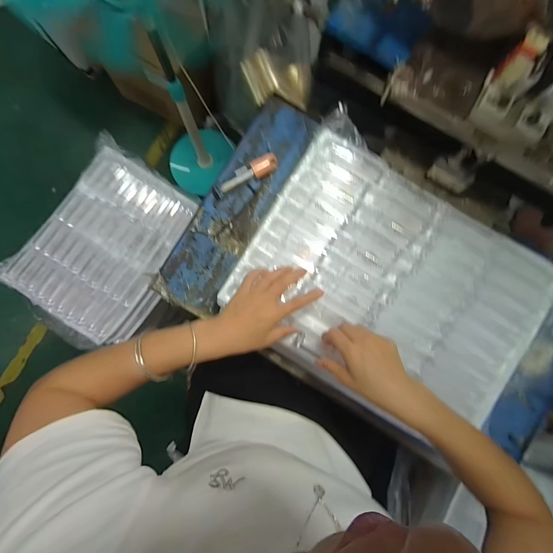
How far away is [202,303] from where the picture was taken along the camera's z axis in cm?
46.8

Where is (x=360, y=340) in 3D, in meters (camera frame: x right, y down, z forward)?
(0.104, 0.080, 0.333)

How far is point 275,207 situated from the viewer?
41.3cm

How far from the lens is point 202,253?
0.473 meters

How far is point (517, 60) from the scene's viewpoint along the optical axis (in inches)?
10.65

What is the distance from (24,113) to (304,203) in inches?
58.09

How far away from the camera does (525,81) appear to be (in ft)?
0.909

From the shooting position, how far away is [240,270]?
0.406 meters

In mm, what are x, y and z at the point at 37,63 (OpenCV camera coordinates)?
(-954, -851, 1127)

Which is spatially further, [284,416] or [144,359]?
[284,416]

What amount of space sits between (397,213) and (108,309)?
0.665 metres

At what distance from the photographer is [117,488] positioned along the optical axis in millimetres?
174

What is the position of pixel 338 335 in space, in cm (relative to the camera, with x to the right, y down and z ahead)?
(8.1, 7.8, 35.4)

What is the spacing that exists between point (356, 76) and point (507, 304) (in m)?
0.389

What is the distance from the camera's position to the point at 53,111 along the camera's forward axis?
119.3cm

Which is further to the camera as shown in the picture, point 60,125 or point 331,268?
point 60,125

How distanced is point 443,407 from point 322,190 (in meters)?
0.319

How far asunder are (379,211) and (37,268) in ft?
2.554

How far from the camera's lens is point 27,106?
1.184 metres

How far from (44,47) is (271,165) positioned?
1.309 metres

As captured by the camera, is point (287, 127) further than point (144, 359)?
Yes

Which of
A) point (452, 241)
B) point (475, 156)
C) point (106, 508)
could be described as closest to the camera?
point (106, 508)

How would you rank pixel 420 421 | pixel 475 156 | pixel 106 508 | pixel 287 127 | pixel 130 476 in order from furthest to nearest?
pixel 287 127 → pixel 475 156 → pixel 420 421 → pixel 130 476 → pixel 106 508
